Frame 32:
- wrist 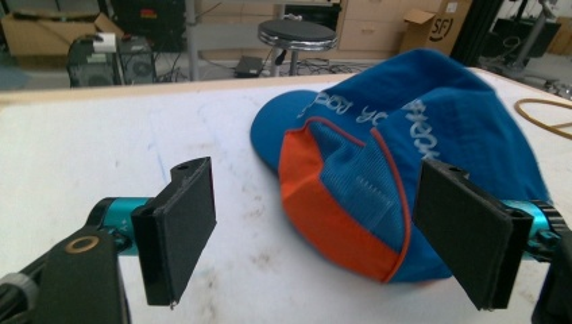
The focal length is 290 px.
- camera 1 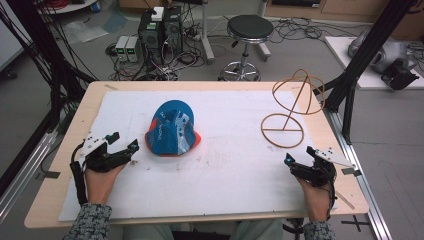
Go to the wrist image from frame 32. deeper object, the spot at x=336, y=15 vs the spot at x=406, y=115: The spot at x=336, y=15.
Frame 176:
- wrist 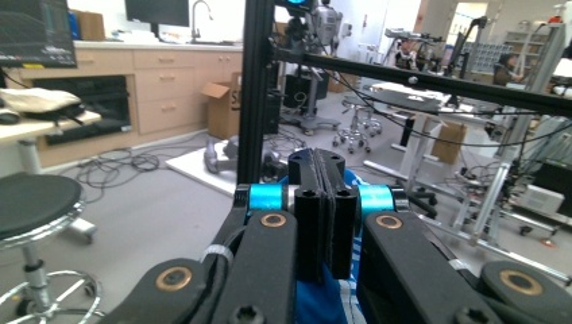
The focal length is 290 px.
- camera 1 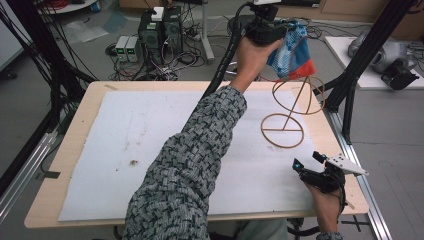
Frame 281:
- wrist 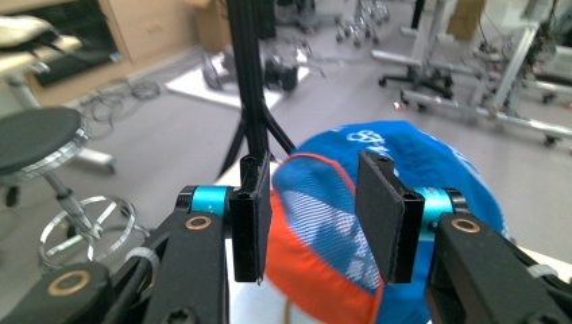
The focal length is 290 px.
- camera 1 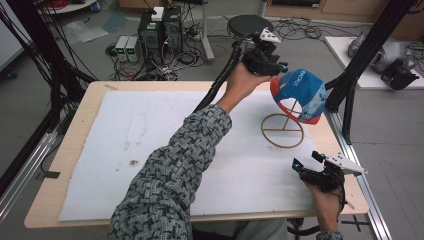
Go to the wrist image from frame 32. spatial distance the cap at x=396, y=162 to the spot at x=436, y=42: 3.1 m.
